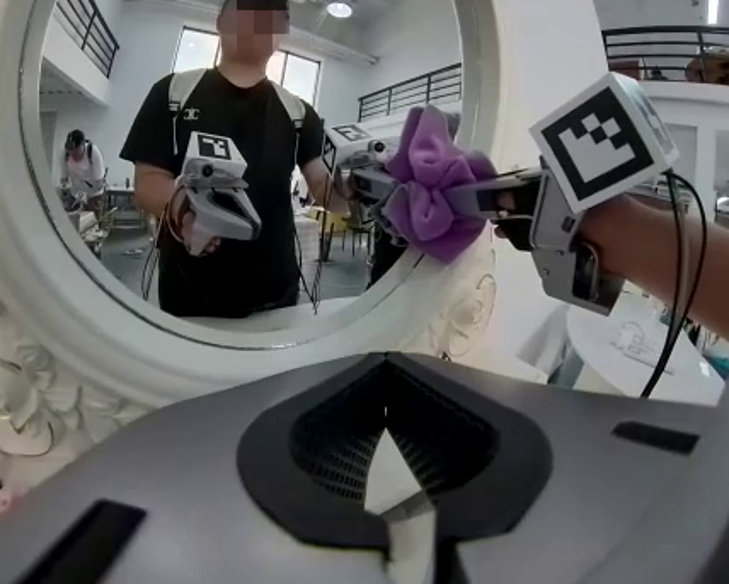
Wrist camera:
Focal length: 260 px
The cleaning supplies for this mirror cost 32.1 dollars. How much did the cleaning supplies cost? 32.1 dollars
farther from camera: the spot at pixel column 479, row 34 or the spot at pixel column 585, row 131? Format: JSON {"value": "spot at pixel column 479, row 34"}
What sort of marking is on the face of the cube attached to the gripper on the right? It has a blocky black-and-white square marker, like a simple printed code.
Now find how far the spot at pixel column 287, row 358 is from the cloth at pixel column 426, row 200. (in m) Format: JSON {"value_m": 0.198}
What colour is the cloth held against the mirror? Purple
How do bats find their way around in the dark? Many bats use echolocation, making sounds and listening for the echoes.
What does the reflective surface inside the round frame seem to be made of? Glass
